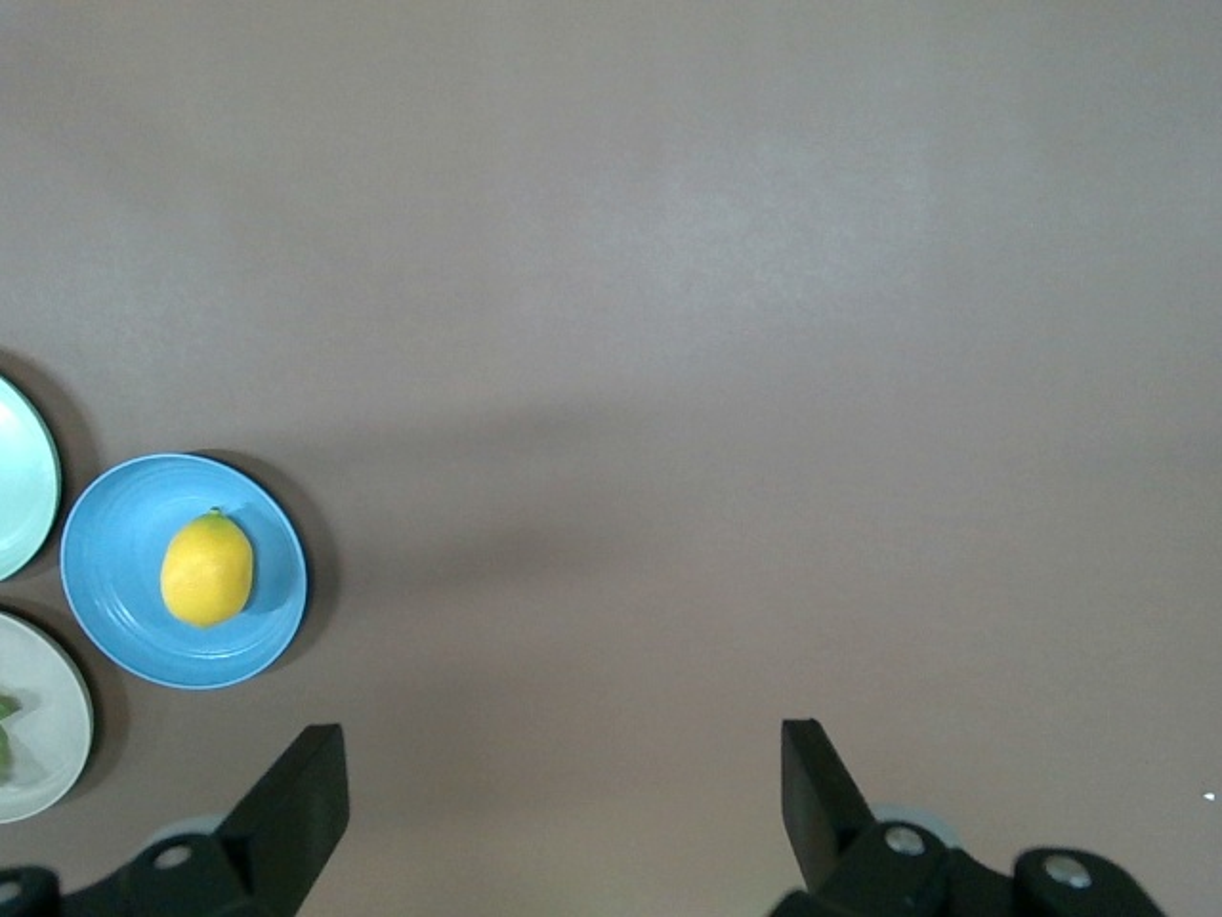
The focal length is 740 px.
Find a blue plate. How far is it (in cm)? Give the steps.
Pixel: (121, 526)
Opposite edges: (62, 572), (306, 572)
Size in the image = 306 - 62 = 244 px
Physical size ≈ 19.7 cm
Distance = focal length * physical size / size in the image = 740 * 19.7 / 244 = 59.7 cm
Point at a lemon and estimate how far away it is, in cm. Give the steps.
Pixel: (210, 554)
Opposite edges: (169, 610), (245, 535)
Size in the image = sqrt((245 - 169)^2 + (610 - 535)^2) = 107 px
Physical size ≈ 7.9 cm
Distance = focal length * physical size / size in the image = 740 * 7.9 / 107 = 54.6 cm
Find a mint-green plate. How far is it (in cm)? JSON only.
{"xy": [27, 447], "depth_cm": 58.6}
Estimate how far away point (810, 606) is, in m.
0.608
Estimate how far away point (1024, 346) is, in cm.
56.4
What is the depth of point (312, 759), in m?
0.132
